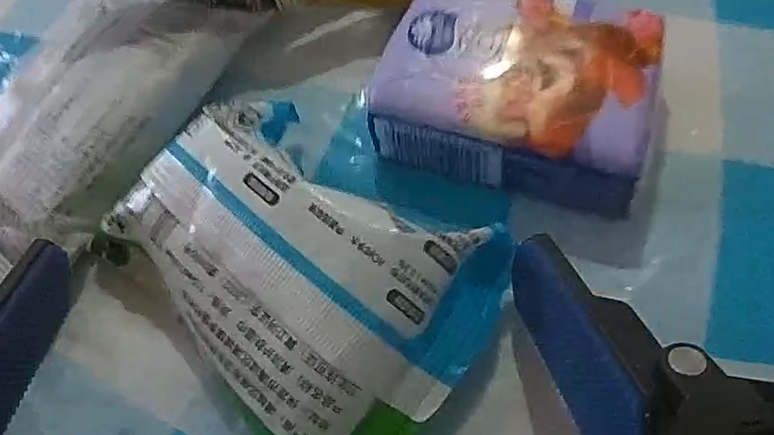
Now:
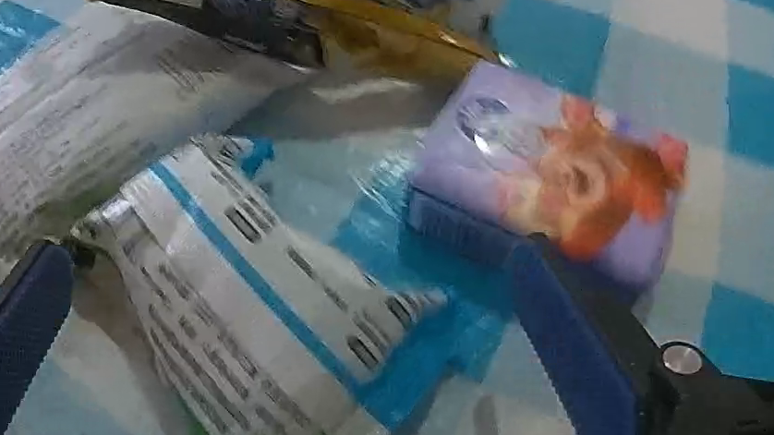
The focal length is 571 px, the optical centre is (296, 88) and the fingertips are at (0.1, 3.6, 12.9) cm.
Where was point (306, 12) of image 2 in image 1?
out of view
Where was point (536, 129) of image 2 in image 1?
[490, 31]
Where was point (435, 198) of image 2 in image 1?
[395, 119]
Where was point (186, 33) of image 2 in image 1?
[148, 2]
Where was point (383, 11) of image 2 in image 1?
out of view
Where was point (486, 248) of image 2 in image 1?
[460, 162]
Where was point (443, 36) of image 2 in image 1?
out of view
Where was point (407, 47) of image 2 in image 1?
out of view
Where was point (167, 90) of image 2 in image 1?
[148, 63]
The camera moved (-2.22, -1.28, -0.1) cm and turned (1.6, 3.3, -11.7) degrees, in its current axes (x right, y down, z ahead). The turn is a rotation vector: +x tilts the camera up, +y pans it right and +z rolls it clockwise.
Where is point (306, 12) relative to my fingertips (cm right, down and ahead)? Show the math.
Match in image 1: out of view, so can't triangulate
Depth: about 18.5 cm
Right of the camera = (x - centre x) * depth / focal length = (306 - 296) * 18.5 / 571 = 0.3 cm
Down from the camera = (y - centre y) * depth / focal length = (12 - 88) * 18.5 / 571 = -2.5 cm
From the fingertips = (right, down, depth) - fingertips = (0.3, -2.5, 18.5) - (0.1, 3.6, 12.9) = (0.2, -6.1, 5.6) cm
Would the fingertips close on that exact spot? no
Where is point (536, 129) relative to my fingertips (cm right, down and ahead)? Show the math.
Match in image 1: (490, 31)
Lens distortion: too large to triangulate
Depth: about 15.0 cm
Right of the camera: about 6.7 cm
Down from the camera: about 1.2 cm
From the fingertips = (right, down, depth) - fingertips = (6.7, 1.2, 15.0) - (0.1, 3.6, 12.9) = (6.6, -2.4, 2.1) cm
Would the fingertips close on that exact spot? no
